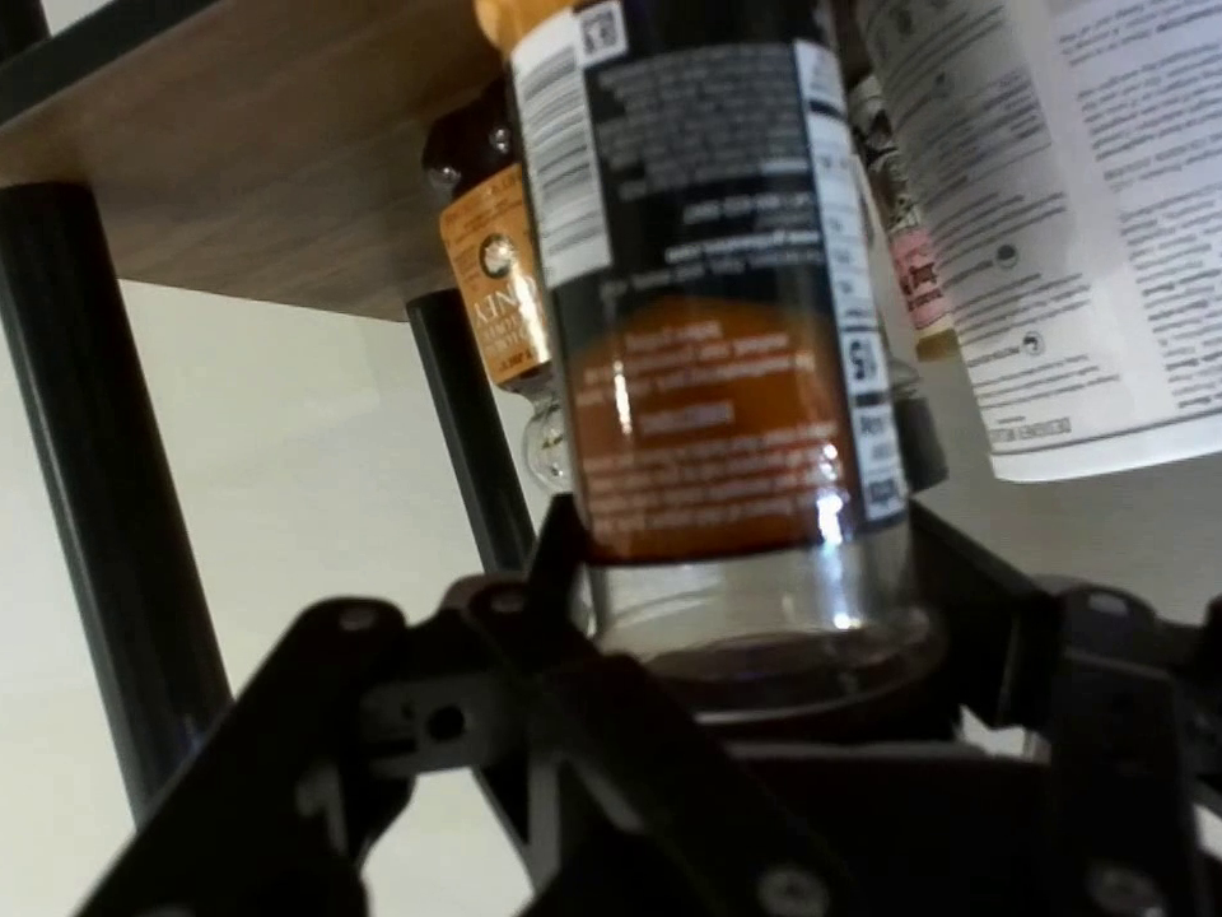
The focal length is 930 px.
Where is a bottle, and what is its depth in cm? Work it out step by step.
Pixel: (741, 485)
Endpoints: (562, 372), (874, 315)
Size in the image = sqrt((874 - 562)**2 + (372 - 315)**2) = 317 px
Actual size ~ 4.5 cm
Distance = focal length * actual size / size in the image = 930 * 4.5 / 317 = 13.2 cm
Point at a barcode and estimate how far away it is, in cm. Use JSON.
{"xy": [554, 106], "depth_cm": 13.2}
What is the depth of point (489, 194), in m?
0.260
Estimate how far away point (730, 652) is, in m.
0.127
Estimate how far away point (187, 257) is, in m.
0.314
